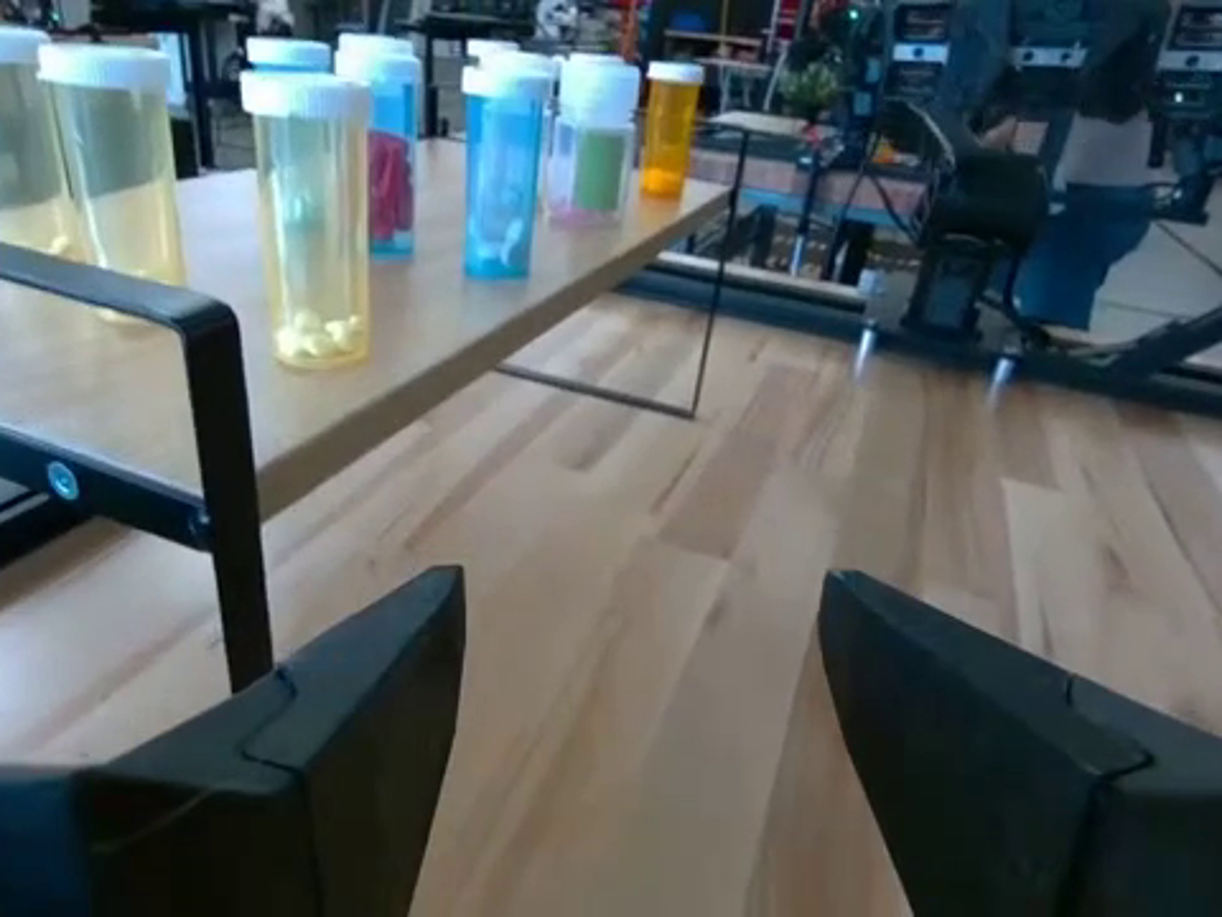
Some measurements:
real distance the pale yellow bottle located at column 309, row 105 to the translucent blue bottle located at column 507, row 92 (mm):
97
true length of the pale yellow bottle located at column 309, row 105 (mm):
63
the translucent blue bottle located at column 507, row 92_width (mm):
23
greater camera distance (the pale yellow bottle located at column 309, row 105, the translucent blue bottle located at column 507, row 92):
translucent blue bottle
the translucent blue bottle located at column 507, row 92 size along longest axis (mm):
62
the pale yellow bottle located at column 309, row 105 span across (mm):
23
viewer distance to the white cap located at column 77, row 64 (mm):
178
